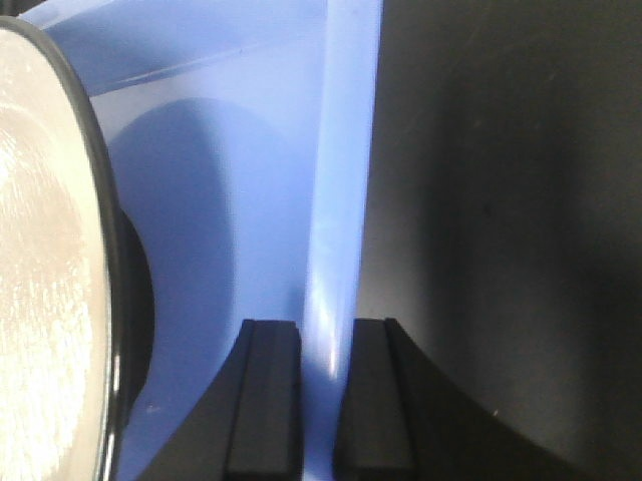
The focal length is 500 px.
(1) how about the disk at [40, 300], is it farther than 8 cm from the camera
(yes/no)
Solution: yes
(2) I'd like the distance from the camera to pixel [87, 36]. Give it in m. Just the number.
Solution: 0.184
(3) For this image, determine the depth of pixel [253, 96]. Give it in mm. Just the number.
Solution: 167
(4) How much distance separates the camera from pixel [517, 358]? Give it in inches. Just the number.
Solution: 12.5
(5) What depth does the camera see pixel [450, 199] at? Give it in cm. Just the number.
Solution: 34.8
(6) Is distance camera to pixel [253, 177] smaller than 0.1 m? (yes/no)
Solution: no
